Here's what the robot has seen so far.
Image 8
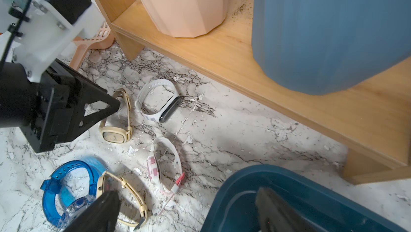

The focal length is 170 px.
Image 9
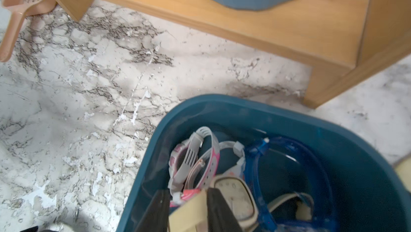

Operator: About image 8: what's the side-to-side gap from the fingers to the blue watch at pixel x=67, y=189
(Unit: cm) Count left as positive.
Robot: +15.7
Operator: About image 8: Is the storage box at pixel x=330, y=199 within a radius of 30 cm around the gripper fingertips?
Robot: Yes
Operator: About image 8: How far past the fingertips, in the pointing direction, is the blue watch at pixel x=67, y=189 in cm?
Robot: 8.9
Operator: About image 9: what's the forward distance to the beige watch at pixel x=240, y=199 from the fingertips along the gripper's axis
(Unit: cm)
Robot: 2.3
